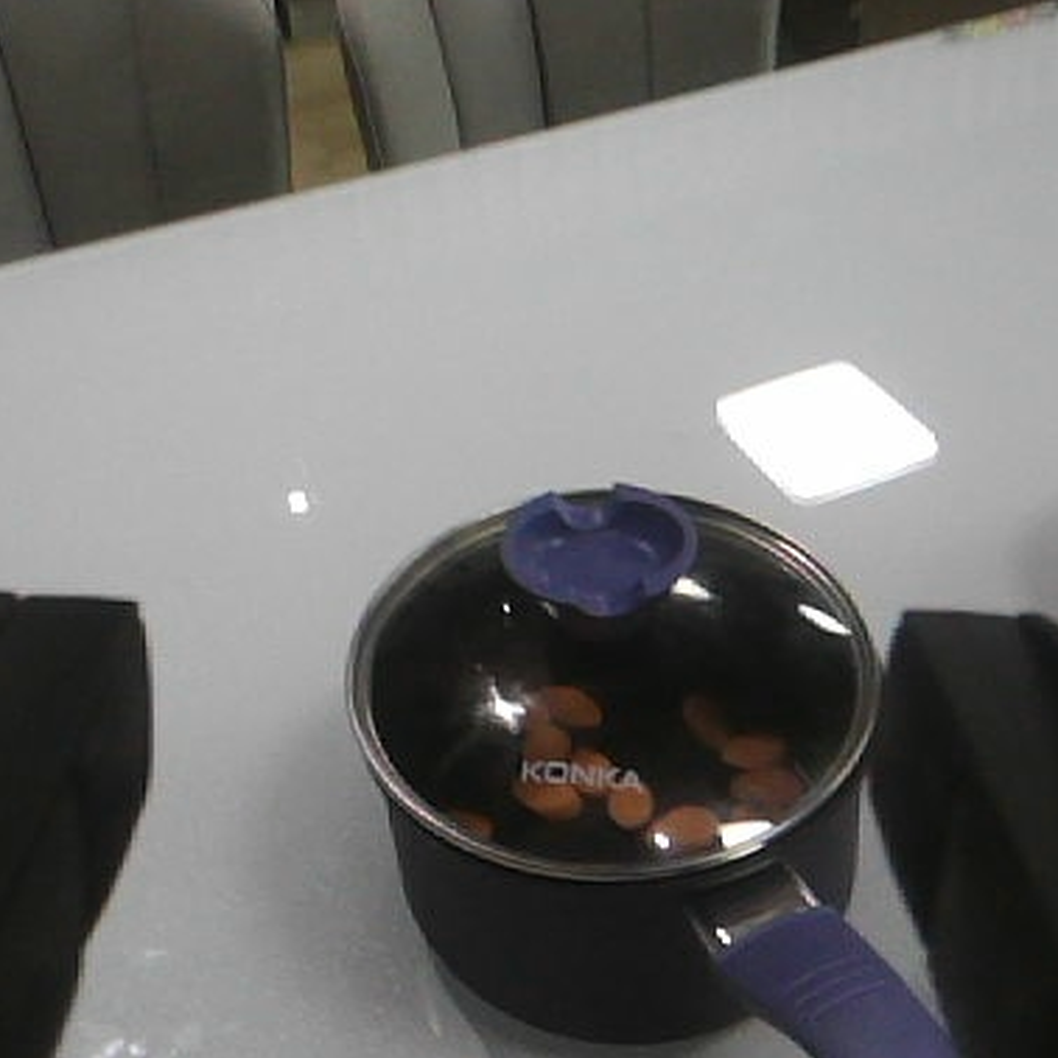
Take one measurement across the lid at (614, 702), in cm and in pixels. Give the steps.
Real size ≈ 12.3 cm
Edges: (614, 488), (614, 877)
Size in pixels = 877 - 488 = 389 px
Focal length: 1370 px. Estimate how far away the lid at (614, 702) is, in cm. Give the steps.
Depth = focal length × real size / size in pixels = 1370 × 12.3 / 389 = 43.3 cm
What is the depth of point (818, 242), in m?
0.857
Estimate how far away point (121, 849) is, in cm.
10.0
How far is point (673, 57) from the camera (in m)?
1.479
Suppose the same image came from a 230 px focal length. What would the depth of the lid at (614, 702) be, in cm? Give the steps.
Depth = focal length × real size / size in pixels = 230 × 12.3 / 389 = 7.3 cm
